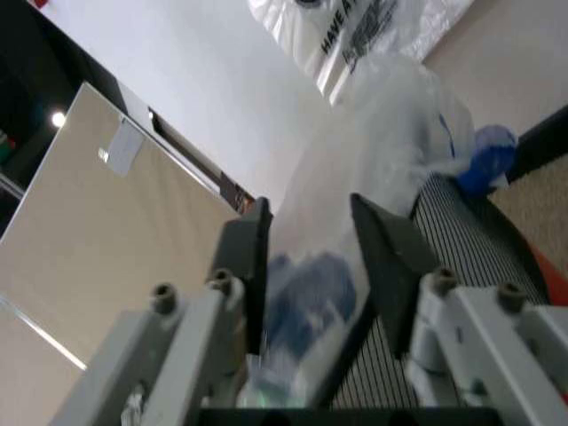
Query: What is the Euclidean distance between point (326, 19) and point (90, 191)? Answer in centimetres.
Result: 208 centimeters
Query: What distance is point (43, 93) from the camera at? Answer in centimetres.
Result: 351 centimeters
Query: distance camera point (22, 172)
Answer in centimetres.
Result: 338 centimeters
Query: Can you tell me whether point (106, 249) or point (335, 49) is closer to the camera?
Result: point (335, 49)
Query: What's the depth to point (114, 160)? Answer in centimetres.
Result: 204 centimeters
